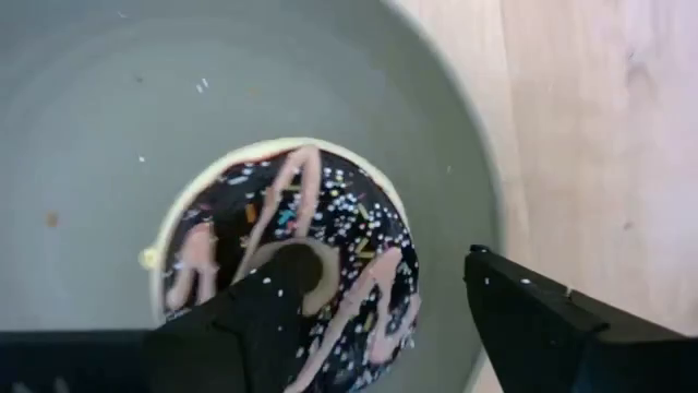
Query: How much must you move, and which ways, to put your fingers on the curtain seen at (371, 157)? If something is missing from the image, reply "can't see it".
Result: can't see it
